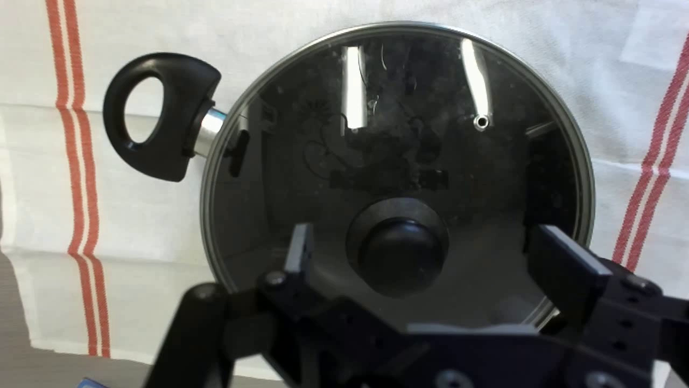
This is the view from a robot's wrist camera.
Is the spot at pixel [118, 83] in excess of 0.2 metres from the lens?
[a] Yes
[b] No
a
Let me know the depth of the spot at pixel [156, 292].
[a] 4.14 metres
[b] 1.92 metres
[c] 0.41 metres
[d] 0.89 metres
c
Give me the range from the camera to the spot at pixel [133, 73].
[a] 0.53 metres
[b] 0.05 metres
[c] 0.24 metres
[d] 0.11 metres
c
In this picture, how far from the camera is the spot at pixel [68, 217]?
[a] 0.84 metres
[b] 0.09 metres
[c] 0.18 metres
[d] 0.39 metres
d
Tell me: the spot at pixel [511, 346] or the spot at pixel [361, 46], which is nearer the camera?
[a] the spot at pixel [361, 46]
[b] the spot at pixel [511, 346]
b
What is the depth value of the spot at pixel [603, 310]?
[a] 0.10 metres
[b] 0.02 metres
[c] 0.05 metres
a
